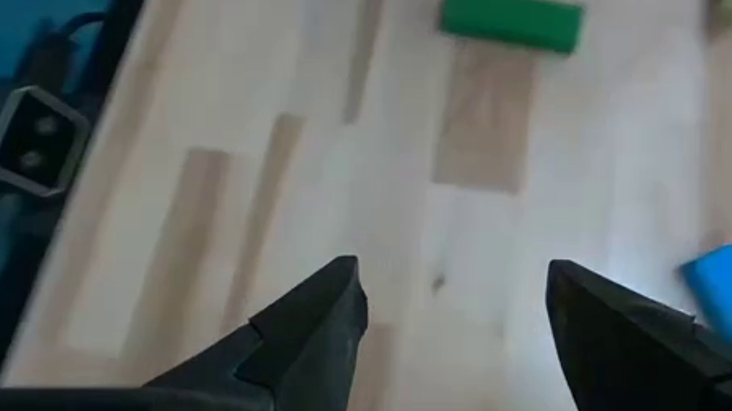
> What's the z-distance of point 676,157 from the camera?
About 251 mm
> What's the z-distance of point 731,52 from the camera?
About 263 mm
> What's the z-distance of point 515,41 from the camera?
About 276 mm
